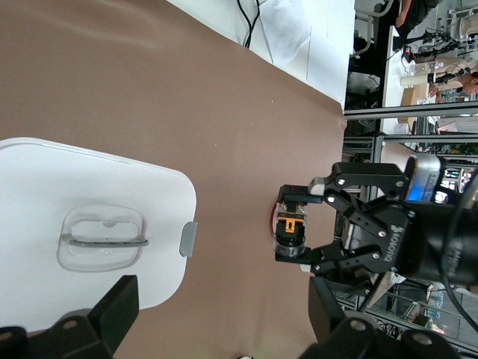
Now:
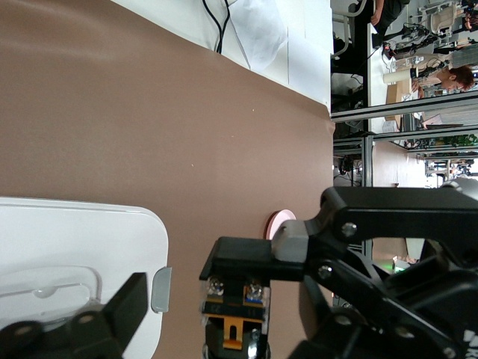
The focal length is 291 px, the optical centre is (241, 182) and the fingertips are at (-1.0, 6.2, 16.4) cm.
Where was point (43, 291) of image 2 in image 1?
[108, 222]
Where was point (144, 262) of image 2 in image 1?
[177, 215]
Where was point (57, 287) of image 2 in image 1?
[117, 221]
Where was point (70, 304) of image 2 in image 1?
[124, 236]
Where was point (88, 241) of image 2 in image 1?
[139, 191]
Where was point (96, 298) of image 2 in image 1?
[141, 235]
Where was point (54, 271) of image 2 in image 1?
[115, 209]
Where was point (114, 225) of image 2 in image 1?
[158, 181]
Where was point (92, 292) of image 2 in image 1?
[139, 230]
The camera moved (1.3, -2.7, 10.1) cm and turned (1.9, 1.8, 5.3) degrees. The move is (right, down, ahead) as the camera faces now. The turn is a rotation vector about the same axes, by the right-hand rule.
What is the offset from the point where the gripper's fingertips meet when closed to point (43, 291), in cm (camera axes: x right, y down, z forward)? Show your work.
Same point in image 1: (108, 222)
Lens distortion: small
With the camera's turn undone = (108, 222) rotated by (-1.9, -1.8, -5.3) degrees = (101, 245)
Disparity in x = 101 − 43 = 58 px
Pixels from centre = 101 − 241 = -140 px
Depth = (focal length × move right − pixels from centre × move ahead) / disparity = (291 × 1.3 − (-140) × 10.1) / 58 = (378.3 − (-1414)) / 58 = 1792.3 / 58 = 30.9 cm
Right of the camera ≈ -21.3 cm
Down from the camera ≈ 11.7 cm
Offset = (right, down, depth) − fingertips = (-21.3, 11.7, 30.9) − (-1.0, 6.2, 16.4) = (-20.3, 5.5, 14.5) cm
Between the fingers? no
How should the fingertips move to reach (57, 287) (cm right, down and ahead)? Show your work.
Same point in image 1: (117, 221)
Lens distortion: small
With the camera's turn undone = (117, 221) rotated by (-1.9, -1.8, -5.3) degrees = (110, 243)
Disparity in x = 110 − 57 = 53 px
Pixels from centre = 110 − 241 = -131 px
Depth = (focal length × move right − pixels from centre × move ahead) / disparity = (291 × 1.3 − (-131) × 10.1) / 53 = (378.3 − (-1323.1)) / 53 = 1701.4 / 53 = 32.1 cm
Right of the camera ≈ -20.5 cm
Down from the camera ≈ 11.7 cm
Offset = (right, down, depth) − fingertips = (-20.5, 11.7, 32.1) − (-1.0, 6.2, 16.4) = (-19.5, 5.5, 15.7) cm
Between the fingers? no
